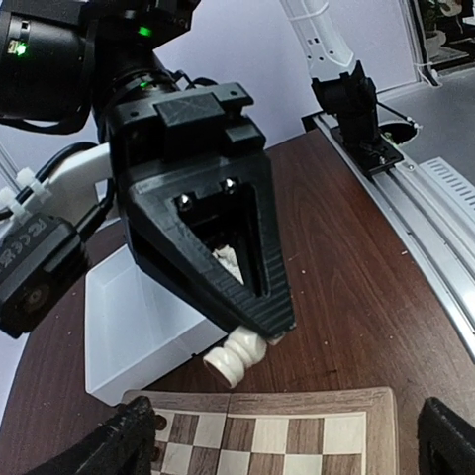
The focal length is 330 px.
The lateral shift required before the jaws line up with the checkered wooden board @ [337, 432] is 3.9 cm right.
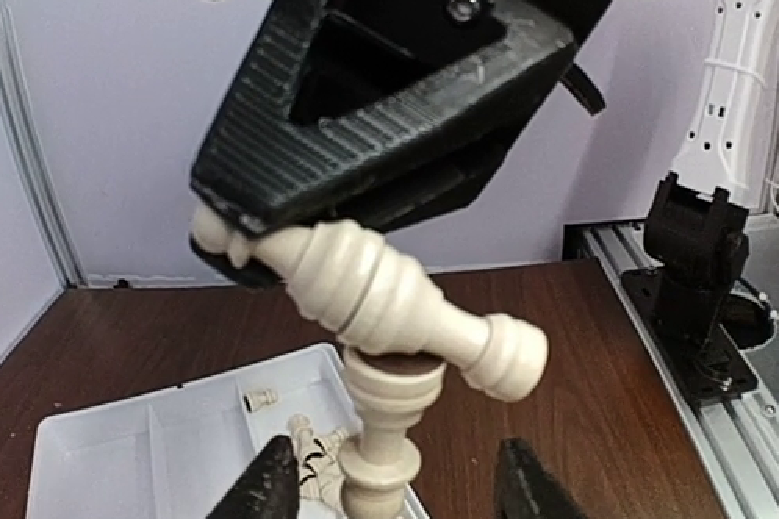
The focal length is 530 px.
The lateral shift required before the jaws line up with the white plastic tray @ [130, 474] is 21.6 cm left.
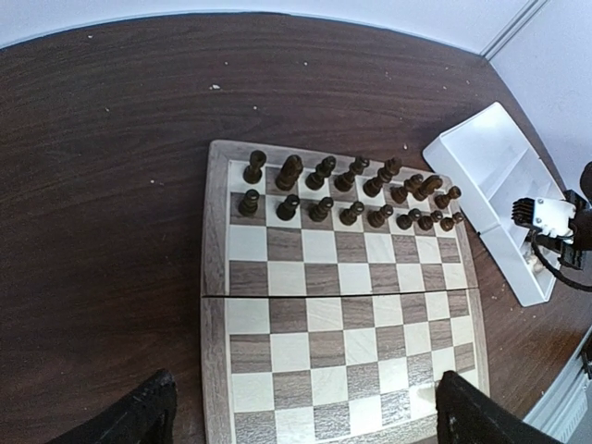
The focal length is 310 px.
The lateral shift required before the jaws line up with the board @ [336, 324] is 2.3 cm right.
